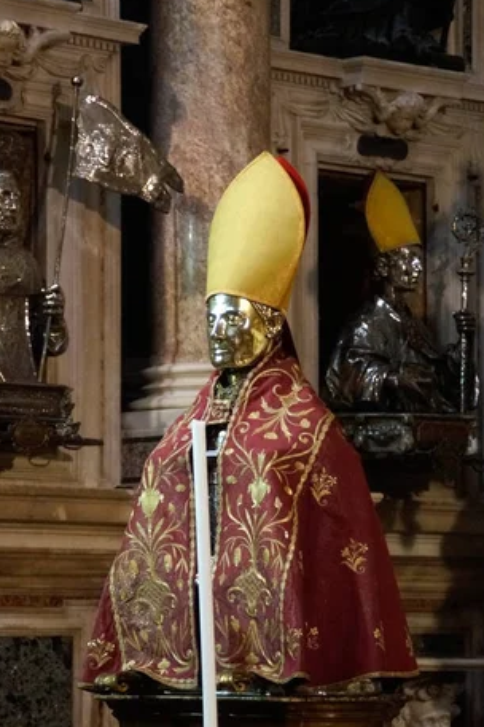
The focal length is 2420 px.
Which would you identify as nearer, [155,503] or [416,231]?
[155,503]

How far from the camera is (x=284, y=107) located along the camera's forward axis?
11.1 metres

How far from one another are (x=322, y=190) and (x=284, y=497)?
444 cm

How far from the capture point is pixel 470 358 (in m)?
11.1

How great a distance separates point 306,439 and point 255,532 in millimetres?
335

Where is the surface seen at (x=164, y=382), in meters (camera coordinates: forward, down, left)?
(10.01, 0.08, 0.32)

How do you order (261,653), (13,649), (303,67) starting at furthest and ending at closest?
(303,67) → (13,649) → (261,653)

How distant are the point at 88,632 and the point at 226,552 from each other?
2.37 m

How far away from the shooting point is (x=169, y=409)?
9.96m

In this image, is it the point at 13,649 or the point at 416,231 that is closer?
the point at 13,649

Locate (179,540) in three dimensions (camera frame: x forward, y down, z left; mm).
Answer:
(7435, 543, 193)

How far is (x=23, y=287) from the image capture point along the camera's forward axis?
9.60 meters

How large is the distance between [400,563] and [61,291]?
85.9 inches

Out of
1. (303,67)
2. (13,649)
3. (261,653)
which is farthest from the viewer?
(303,67)

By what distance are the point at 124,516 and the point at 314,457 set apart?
2.45m

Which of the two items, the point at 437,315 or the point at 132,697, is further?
the point at 437,315

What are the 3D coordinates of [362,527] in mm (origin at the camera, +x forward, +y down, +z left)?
(7349, 498, -365)

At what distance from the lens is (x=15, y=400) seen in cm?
938

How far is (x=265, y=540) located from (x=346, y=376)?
11.8ft

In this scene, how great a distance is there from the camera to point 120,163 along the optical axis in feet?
32.1

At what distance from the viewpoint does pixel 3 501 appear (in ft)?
30.7

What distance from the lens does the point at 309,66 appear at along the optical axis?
1116 cm

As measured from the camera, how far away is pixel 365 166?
11.4 metres
